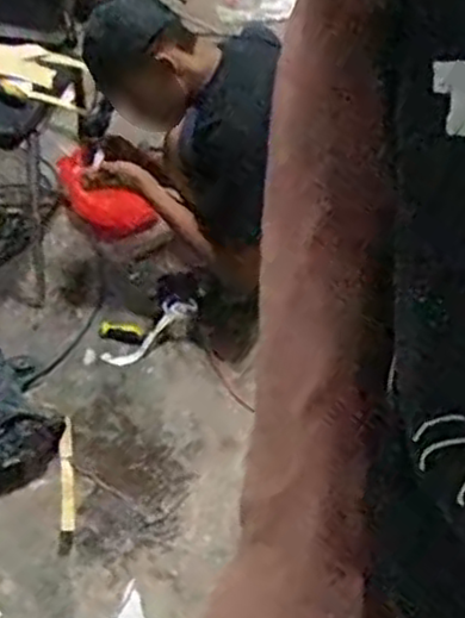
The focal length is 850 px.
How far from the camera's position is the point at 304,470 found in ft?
1.101

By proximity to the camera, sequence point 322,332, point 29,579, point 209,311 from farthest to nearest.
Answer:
point 209,311
point 29,579
point 322,332

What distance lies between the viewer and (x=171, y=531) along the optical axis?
145.6cm

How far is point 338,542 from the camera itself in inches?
12.63

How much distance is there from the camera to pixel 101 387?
1.673 meters

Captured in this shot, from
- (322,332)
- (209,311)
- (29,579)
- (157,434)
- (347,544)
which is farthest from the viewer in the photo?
(209,311)

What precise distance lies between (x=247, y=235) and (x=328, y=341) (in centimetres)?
153.8

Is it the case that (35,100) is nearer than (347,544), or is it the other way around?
(347,544)

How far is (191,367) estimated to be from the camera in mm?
1736

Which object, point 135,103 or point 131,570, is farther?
point 135,103

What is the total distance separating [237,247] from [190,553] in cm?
72.8

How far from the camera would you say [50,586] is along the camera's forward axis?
4.458ft

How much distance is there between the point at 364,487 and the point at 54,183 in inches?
74.98

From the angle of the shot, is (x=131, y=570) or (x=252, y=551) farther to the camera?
(x=131, y=570)

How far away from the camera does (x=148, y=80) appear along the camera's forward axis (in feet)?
5.515

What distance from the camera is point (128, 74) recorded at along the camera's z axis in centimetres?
163.9

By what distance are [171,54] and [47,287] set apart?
2.095 ft

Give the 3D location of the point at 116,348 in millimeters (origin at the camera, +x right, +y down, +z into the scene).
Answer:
(-249, 85, 1788)

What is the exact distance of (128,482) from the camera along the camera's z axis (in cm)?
153.3

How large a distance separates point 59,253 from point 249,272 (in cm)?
46.4

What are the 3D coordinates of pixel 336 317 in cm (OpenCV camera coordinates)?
(4.2, 0.4, 34.9)

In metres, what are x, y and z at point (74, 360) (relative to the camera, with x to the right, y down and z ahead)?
(-0.330, 0.108, 1.742)

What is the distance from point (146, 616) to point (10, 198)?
1.214m
